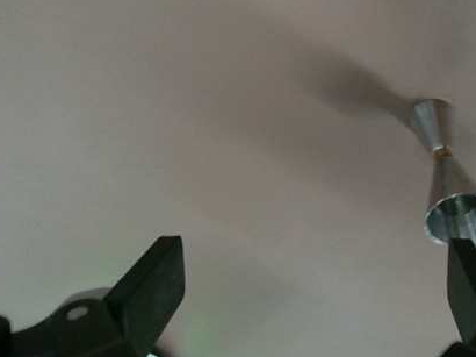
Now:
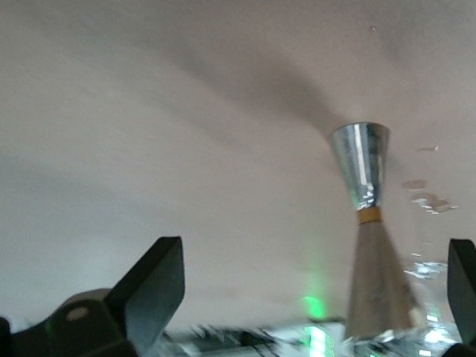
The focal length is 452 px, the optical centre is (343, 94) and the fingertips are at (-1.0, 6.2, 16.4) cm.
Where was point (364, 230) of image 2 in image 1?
[438, 167]
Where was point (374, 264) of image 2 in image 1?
[439, 185]
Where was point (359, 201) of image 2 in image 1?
[434, 153]
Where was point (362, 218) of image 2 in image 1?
[436, 161]
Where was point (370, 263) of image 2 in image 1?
[438, 185]
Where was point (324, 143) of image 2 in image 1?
[409, 131]
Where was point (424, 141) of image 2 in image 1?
out of view
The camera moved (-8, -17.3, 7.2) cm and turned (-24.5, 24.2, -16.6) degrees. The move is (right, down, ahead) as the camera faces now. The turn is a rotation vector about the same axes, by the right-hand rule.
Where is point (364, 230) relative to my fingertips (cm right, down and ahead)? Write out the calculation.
In image 1: (438, 167)
Lens distortion: small
With the camera's turn undone = (438, 167) rotated by (24.5, -24.2, 16.6) degrees = (248, -34)
Shift in y = -34 - 230 = -264 px
Pixels from centre = -34 - 94 = -128 px
Depth = (focal length × move down - pixels from centre × move ahead) / shift = (452 × (-17.3) - (-128) × 7.2) / (-264) = (-7819.6 - (-921.6)) / (-264) = -6898 / (-264) = 26.1 cm
Right of the camera = (x - centre x) × depth / focal length = (364 - 343) × 26.1 / 452 = 1.2 cm
Down from the camera = (y - centre y) × depth / focal length = (230 - 94) × 26.1 / 452 = 7.9 cm
From the fingertips = (right, down, depth) - fingertips = (1.2, 7.9, 26.1) - (-1.0, 6.2, 16.4) = (2.2, 1.7, 9.7) cm
Between the fingers? no
